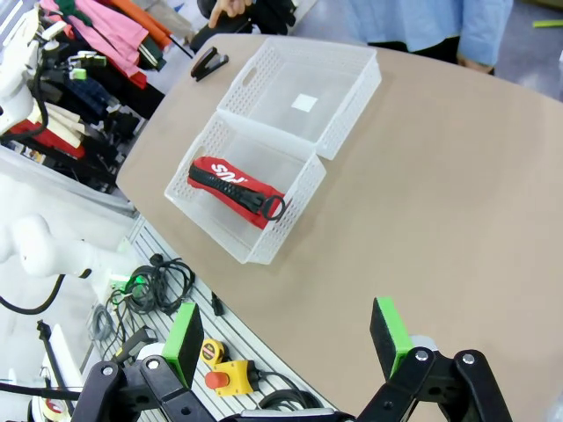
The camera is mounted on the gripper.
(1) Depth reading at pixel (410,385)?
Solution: 8.1 cm
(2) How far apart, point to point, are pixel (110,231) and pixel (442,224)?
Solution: 213.9 cm
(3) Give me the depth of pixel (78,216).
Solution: 178.5 cm
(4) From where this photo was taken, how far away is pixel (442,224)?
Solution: 41.9 cm
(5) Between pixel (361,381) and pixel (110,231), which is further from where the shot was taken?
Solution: Pixel (110,231)
